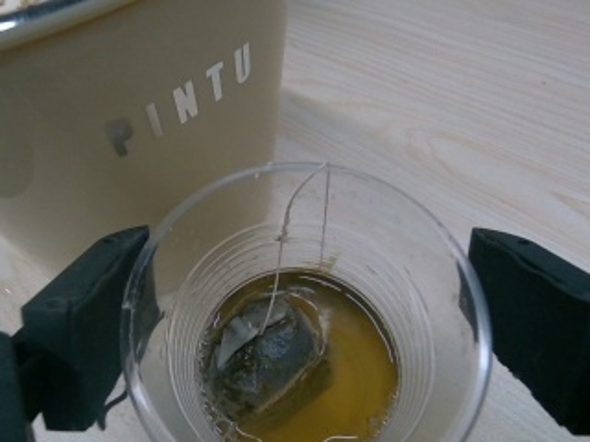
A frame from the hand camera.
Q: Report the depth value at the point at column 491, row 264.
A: Estimated at 8.9 cm.
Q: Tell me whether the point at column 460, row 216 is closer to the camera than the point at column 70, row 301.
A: No
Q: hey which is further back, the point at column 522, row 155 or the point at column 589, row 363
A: My answer is the point at column 522, row 155.
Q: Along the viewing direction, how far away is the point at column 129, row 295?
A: Depth: 7.9 cm.
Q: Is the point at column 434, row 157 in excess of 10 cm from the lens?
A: Yes
